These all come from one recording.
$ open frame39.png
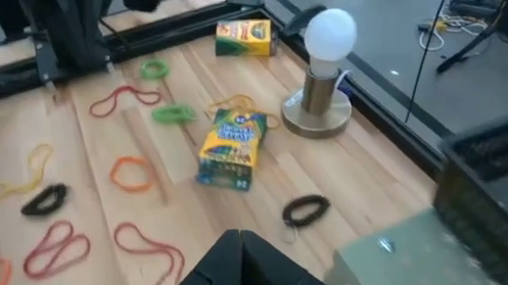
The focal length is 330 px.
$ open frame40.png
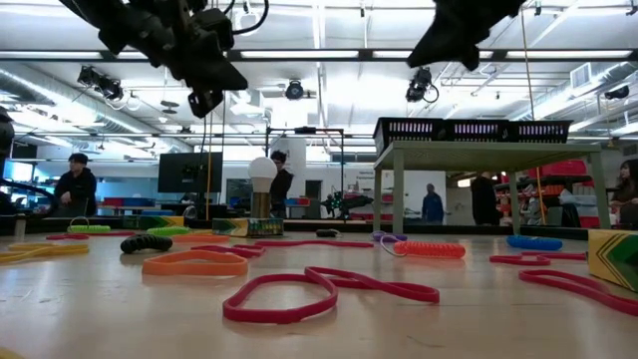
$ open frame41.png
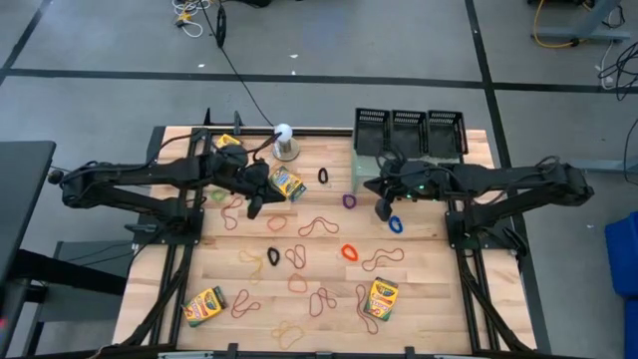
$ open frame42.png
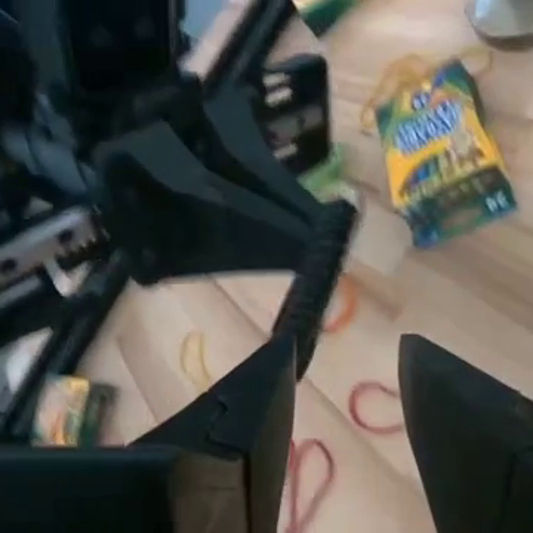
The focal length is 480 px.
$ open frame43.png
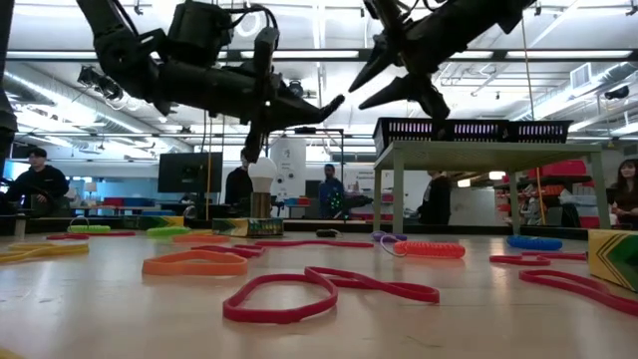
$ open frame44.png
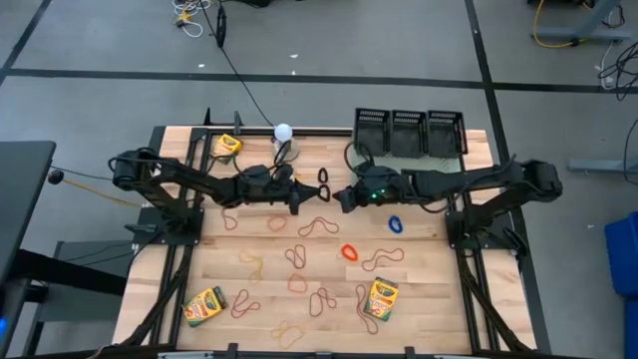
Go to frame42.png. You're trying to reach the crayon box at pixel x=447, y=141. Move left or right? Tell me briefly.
Right, that's it.
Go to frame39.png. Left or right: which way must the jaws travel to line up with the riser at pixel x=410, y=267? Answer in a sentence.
The answer is right.
